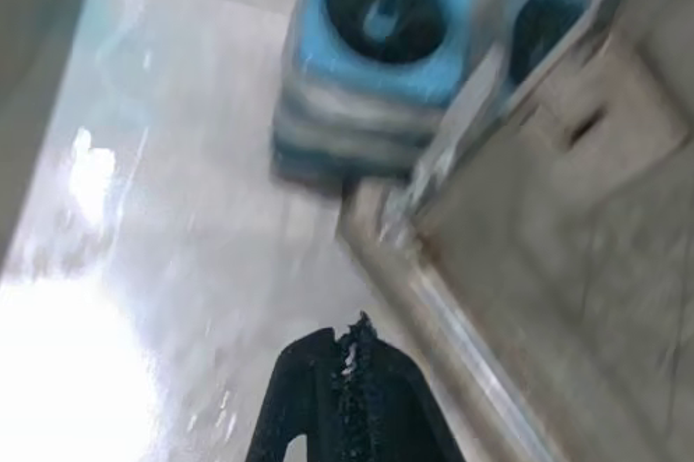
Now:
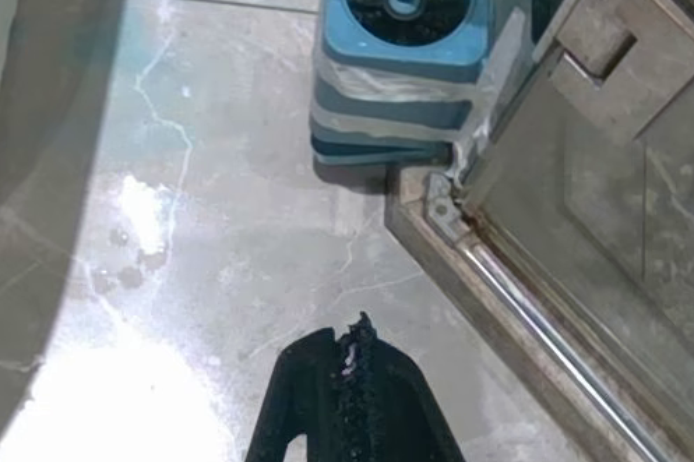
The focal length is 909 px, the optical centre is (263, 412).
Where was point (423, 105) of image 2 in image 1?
[390, 122]
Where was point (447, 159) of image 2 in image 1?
[407, 176]
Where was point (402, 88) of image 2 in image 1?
[371, 104]
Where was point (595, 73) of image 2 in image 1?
[559, 120]
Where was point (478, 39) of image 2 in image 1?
[452, 67]
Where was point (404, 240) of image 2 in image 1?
[354, 253]
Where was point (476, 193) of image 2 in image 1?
[429, 216]
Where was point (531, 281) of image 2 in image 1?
[472, 308]
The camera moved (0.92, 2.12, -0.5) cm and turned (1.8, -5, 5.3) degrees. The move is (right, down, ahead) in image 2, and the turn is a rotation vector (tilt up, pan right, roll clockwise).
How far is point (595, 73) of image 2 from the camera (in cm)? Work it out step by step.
In image 1: (559, 120)
Lens distortion: small
With the camera's turn undone = (559, 120) rotated by (-1.8, 5, -5.3) degrees = (618, 112)
Disparity in y = 112 − 73 = 39 px
Pixels from centre = 112 − 412 = -300 px
Depth = (focal length × move down − pixels from centre × move ahead) ÷ disparity = (909 × 2.12 − (-300) × (-0.5)) ÷ 39 = (1927.08 − 150) ÷ 39 = 1777.08 ÷ 39 = 45.6 cm
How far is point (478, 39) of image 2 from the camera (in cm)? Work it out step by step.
In image 1: (452, 67)
Lens distortion: small
With the camera's turn undone = (452, 67) rotated by (-1.8, 5, -5.3) degrees = (502, 73)
Disparity in y = 73 − 39 = 34 px
Pixels from centre = 73 − 412 = -339 px
Depth = (focal length × move down − pixels from centre × move ahead) ÷ disparity = (909 × 2.12 − (-339) × (-0.5)) ÷ 34 = (1927.08 − 169.5) ÷ 34 = 1757.58 ÷ 34 = 51.7 cm
